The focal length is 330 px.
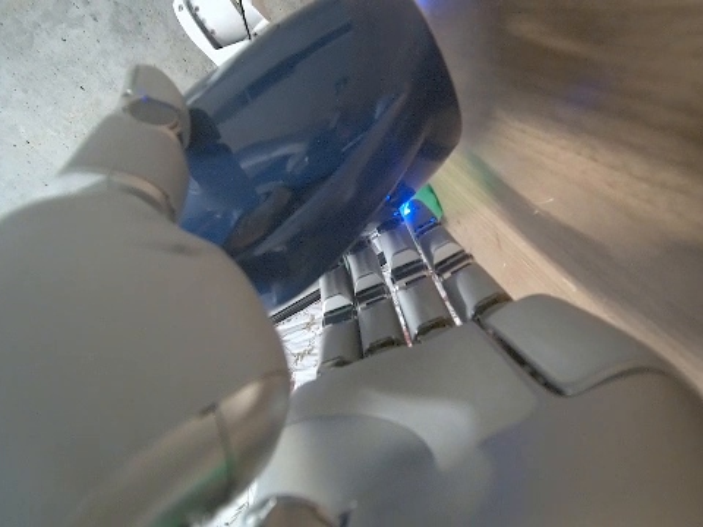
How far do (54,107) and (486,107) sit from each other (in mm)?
1013

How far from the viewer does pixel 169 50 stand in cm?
77.6

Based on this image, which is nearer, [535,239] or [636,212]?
[636,212]

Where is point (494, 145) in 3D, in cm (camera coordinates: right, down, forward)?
(7.1, -5.3, 15.9)

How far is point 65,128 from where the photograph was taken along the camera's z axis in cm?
82.3

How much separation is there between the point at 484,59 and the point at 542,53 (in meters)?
0.039

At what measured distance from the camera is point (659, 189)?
3.04 inches

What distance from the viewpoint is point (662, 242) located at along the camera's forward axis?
0.084 metres

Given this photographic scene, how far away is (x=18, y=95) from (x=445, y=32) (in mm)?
1019

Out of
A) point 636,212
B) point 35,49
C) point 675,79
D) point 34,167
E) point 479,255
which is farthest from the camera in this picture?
point 34,167

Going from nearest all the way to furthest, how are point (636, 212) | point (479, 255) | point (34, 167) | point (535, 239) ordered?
1. point (636, 212)
2. point (535, 239)
3. point (479, 255)
4. point (34, 167)

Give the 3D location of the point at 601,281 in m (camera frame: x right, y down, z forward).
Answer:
(0.098, 0.007, 0.122)

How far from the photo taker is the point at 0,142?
32.26 inches

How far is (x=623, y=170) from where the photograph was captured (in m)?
0.086

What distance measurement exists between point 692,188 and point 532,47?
0.193 ft

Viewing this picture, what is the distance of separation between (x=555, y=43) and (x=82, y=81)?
100.3cm

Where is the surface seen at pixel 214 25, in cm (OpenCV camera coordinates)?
(-14.9, -24.0, 37.6)

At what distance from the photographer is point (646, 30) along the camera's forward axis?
0.064m

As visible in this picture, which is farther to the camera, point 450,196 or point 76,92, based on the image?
point 76,92

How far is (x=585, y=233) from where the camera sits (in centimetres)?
11.8

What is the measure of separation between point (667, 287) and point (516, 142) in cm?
7.4

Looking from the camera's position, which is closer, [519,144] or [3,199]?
[519,144]

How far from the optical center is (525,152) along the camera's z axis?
13.3cm
